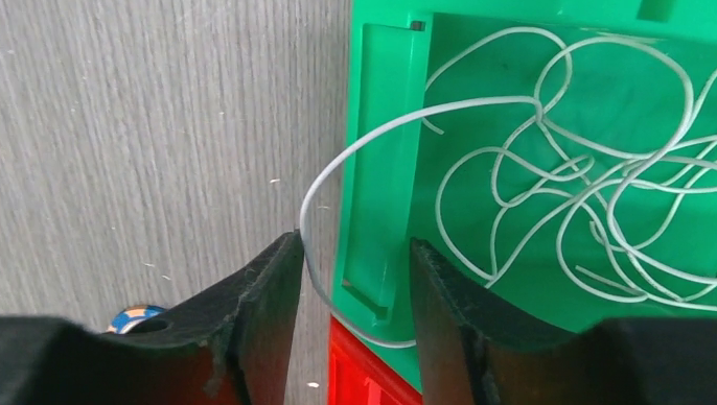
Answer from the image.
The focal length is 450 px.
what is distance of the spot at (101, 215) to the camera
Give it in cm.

Approximately 18.9 cm.

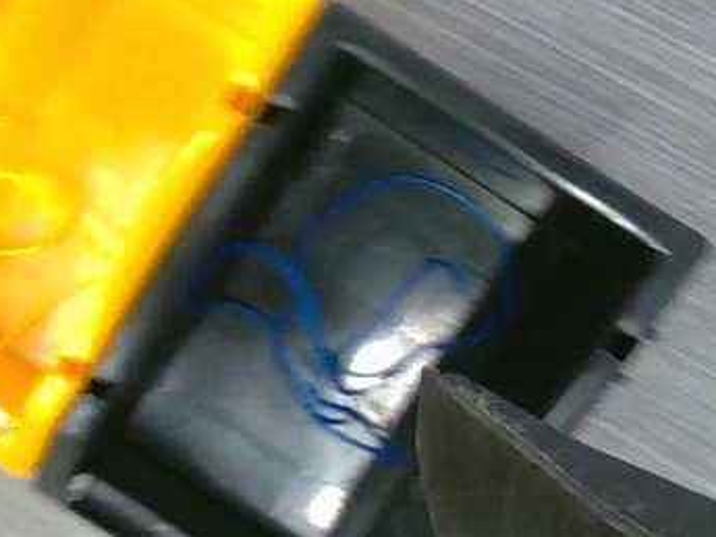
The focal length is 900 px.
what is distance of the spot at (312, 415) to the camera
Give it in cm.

Approximately 32.7 cm.

